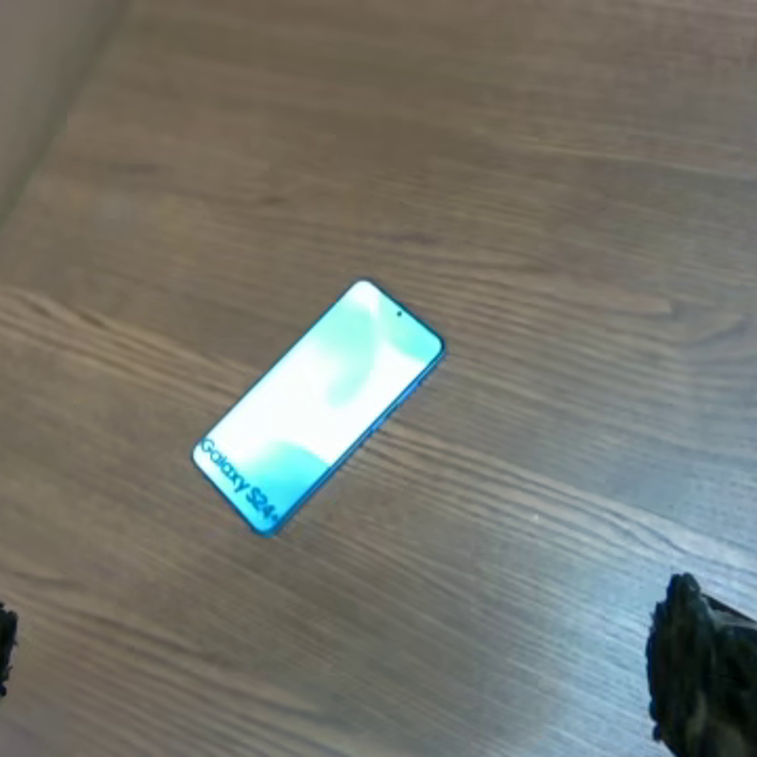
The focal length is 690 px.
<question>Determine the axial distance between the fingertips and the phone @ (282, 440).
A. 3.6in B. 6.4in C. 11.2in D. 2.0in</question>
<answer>C. 11.2in</answer>
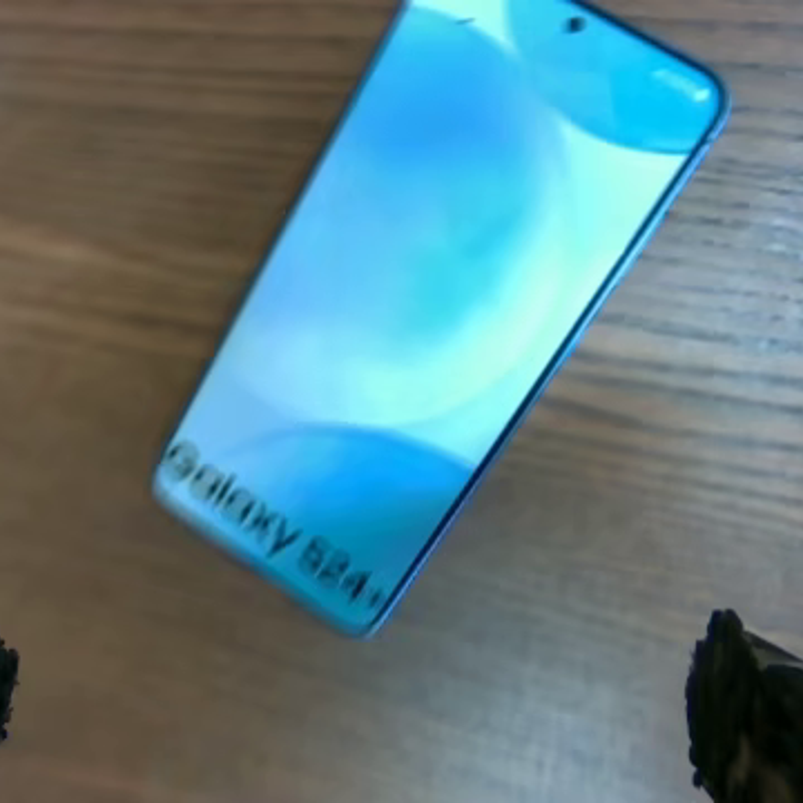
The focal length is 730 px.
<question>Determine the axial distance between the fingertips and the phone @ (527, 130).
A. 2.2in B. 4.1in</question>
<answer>B. 4.1in</answer>
